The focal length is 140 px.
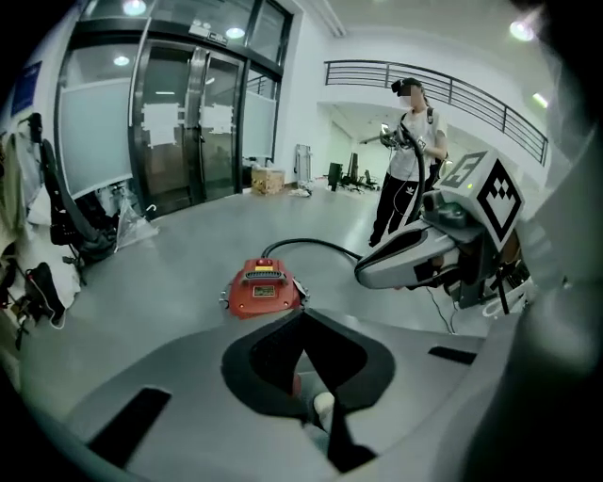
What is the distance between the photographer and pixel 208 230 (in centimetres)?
140.3

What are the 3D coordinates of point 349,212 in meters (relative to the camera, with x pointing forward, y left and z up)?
(2.543, -0.889, 0.515)

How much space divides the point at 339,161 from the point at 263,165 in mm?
4436

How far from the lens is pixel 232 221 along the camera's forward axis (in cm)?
163.5

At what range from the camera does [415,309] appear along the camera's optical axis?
0.887 meters

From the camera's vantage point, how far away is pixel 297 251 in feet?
4.368

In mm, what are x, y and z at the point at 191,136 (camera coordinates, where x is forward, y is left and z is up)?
(1431, 1534, 1446)

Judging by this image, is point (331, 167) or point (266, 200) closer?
point (266, 200)

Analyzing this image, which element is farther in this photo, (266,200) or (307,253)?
(266,200)

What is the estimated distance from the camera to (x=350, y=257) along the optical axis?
4.503 ft

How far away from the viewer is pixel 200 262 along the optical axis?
1.012 m

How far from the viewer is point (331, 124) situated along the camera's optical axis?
3928mm

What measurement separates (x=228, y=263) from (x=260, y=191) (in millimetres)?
1933

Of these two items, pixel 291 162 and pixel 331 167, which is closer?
pixel 291 162

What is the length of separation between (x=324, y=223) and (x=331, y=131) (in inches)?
171.89

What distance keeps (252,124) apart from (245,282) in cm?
301.1

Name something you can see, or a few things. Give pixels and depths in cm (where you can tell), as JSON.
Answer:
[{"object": "person", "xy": [410, 161]}, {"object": "vacuum cleaner", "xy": [265, 287], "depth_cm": 41.1}]

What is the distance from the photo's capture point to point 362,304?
0.919 meters
